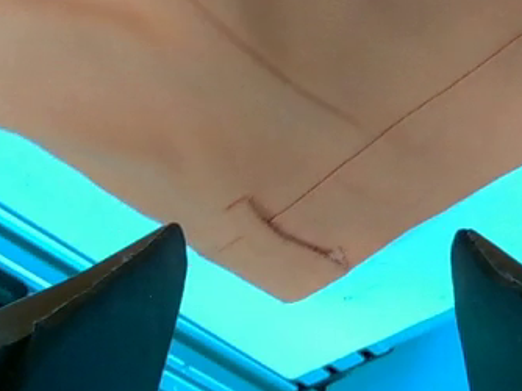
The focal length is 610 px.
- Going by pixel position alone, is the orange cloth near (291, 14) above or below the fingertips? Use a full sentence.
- The orange cloth near (291, 14) appears above the fingertips in the photo.
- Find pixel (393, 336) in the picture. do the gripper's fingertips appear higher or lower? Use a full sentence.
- The gripper's fingertips are higher in the picture.
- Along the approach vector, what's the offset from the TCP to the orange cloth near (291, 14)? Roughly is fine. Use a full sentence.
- To be level with the orange cloth near (291, 14), the gripper must still advance 0.07 m.
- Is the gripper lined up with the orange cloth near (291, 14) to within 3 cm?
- Yep.
